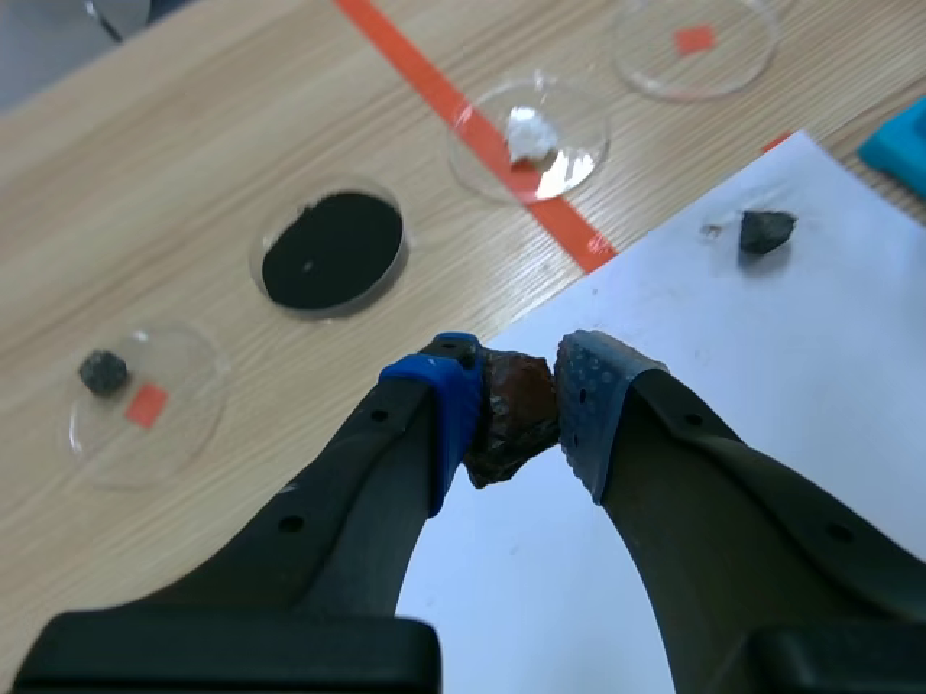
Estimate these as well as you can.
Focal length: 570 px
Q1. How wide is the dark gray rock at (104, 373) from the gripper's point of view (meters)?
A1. 0.022 meters

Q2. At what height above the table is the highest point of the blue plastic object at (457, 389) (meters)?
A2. 0.148 meters

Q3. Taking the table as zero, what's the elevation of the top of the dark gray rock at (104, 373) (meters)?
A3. 0.022 meters

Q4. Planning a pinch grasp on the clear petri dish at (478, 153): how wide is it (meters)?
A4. 0.093 meters

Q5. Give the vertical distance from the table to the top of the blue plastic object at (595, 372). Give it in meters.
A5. 0.145 meters

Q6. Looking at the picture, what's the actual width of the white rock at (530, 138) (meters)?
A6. 0.029 meters

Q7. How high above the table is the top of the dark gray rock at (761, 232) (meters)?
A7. 0.018 meters

